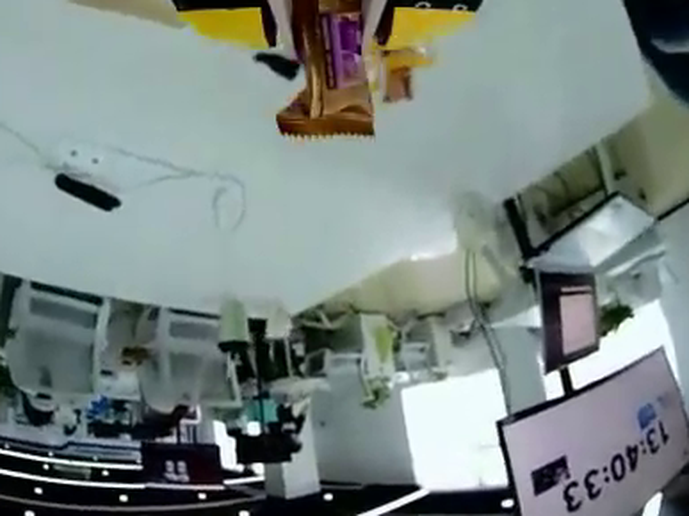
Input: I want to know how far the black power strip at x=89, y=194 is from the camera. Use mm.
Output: Approx. 470 millimeters.
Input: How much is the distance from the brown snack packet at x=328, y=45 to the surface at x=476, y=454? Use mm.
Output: Approx. 5431 millimeters.
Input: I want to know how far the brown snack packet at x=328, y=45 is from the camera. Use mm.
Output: Approx. 108 millimeters.
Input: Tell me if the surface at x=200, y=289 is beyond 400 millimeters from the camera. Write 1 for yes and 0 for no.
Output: 1
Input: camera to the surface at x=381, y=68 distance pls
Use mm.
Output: Approx. 370 millimeters.
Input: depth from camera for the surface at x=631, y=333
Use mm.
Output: Approx. 3178 millimeters.
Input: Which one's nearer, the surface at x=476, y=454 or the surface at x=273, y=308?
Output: The surface at x=273, y=308.
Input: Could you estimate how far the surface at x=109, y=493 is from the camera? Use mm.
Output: Approx. 4330 millimeters.
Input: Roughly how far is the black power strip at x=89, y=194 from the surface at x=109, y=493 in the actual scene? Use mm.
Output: Approx. 6485 millimeters.
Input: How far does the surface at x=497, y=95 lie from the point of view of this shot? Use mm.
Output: Approx. 438 millimeters.
